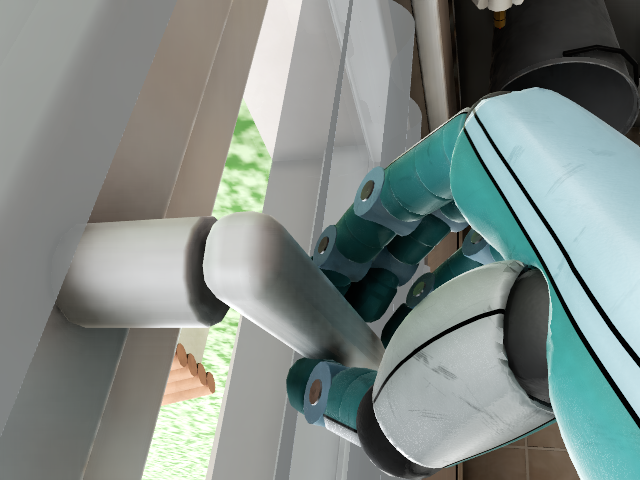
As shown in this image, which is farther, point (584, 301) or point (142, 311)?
point (142, 311)

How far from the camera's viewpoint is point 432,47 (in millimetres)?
901

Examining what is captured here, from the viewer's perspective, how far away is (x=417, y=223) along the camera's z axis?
17.5 cm

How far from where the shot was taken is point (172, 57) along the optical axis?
19.8 centimetres

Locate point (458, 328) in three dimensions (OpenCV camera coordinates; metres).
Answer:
(0.023, 0.014, 0.100)

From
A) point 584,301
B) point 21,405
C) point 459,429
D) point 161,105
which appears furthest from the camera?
point 161,105

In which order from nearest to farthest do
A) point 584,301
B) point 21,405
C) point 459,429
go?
point 584,301, point 459,429, point 21,405

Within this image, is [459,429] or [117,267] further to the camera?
[117,267]

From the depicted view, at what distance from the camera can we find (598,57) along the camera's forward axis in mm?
1403

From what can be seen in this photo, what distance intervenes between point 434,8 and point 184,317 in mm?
809

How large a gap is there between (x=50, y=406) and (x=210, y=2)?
154 millimetres

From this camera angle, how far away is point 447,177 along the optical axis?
0.149 m

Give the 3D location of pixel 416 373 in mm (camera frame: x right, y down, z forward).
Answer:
(17, 23, 108)

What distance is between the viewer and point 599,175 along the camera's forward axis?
0.323 ft

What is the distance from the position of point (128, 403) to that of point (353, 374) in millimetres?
89

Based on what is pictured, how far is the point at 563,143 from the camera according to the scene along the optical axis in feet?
0.357

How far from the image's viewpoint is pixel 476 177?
0.398ft

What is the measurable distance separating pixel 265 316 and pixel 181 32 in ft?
0.375

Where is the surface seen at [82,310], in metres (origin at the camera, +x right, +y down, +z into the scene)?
(-0.054, 0.016, 0.140)

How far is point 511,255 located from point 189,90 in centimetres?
13.8

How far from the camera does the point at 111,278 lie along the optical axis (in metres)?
0.135

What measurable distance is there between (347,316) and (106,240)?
7.1 cm
